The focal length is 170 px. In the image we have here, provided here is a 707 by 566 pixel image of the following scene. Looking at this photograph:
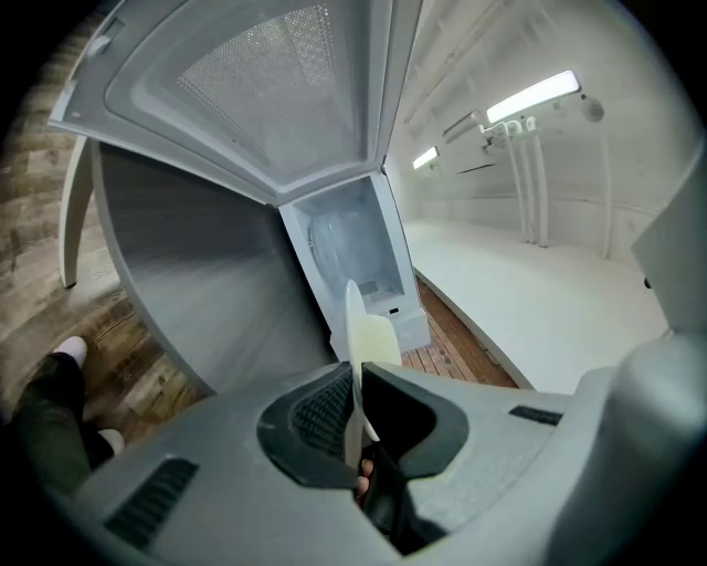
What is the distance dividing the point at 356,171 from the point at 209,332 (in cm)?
33.1

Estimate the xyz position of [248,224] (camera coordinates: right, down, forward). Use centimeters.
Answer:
(-17.0, -8.9, 23.1)

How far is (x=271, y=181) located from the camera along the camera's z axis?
22.4 cm

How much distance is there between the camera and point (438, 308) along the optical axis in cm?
128.8

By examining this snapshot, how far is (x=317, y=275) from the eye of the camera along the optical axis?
0.39 meters

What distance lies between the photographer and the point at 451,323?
1.10 meters

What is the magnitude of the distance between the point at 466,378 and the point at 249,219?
1.10 metres

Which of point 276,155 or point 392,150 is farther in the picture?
point 392,150

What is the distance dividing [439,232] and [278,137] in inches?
125.52

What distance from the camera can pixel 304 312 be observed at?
1.169 feet

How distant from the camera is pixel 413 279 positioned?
388 mm

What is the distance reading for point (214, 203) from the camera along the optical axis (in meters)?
0.16

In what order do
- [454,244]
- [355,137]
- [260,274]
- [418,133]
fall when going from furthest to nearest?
1. [418,133]
2. [454,244]
3. [260,274]
4. [355,137]

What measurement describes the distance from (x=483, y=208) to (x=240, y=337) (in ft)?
11.38

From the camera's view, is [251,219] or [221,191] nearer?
[221,191]

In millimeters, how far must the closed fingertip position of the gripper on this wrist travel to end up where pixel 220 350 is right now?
134

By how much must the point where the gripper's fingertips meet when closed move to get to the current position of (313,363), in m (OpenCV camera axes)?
(-0.091, 0.110, 0.194)

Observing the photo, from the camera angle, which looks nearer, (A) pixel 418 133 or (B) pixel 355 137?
(B) pixel 355 137

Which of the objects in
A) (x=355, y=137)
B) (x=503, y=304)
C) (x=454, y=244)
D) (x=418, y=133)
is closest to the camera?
(x=355, y=137)

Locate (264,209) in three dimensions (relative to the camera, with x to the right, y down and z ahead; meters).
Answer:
(-0.185, -0.146, 0.302)

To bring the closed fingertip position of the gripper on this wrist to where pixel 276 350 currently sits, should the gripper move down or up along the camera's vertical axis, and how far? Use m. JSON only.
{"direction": "down", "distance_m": 0.045}

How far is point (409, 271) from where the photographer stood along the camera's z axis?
1.253ft

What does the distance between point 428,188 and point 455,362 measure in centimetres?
457.7

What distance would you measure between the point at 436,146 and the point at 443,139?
387mm

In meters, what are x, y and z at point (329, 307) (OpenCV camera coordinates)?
(-0.063, 0.068, 0.409)

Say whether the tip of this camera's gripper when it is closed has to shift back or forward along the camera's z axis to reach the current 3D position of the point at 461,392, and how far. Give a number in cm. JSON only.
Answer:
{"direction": "back", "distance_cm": 5.3}

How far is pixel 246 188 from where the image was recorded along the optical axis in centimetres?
19.9
